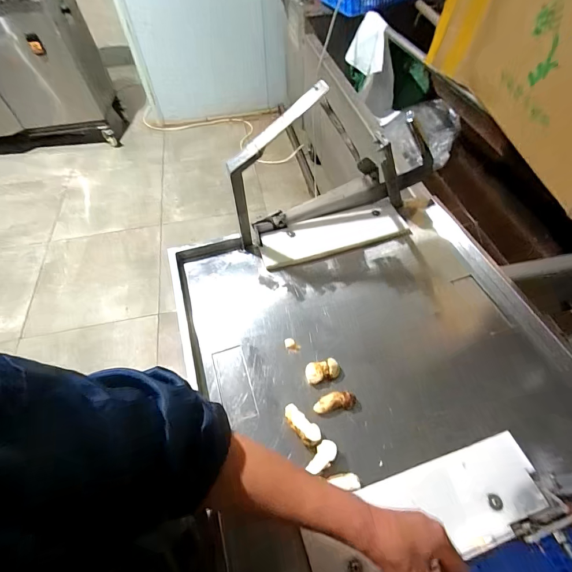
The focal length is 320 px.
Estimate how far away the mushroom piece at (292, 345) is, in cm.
56.3
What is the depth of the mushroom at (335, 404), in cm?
49.8
